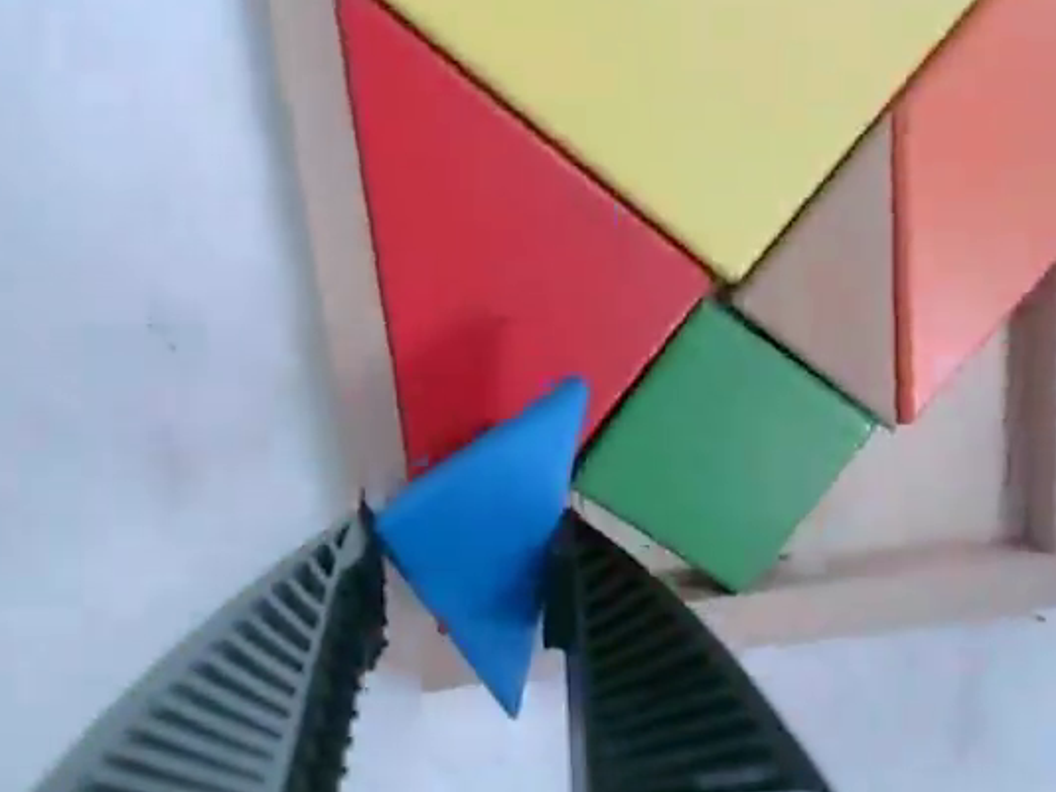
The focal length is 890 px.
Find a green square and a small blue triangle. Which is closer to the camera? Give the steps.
Green square: pixel (719, 445), depth ≈ 13.8 cm
Small blue triangle: pixel (482, 526), depth ≈ 11.5 cm
Comparison: 11.5 < 13.8
Closer: small blue triangle
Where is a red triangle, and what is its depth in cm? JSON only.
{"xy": [490, 259], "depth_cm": 13.1}
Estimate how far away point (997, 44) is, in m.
0.126
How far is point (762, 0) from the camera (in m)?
0.124
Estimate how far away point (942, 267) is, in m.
0.133
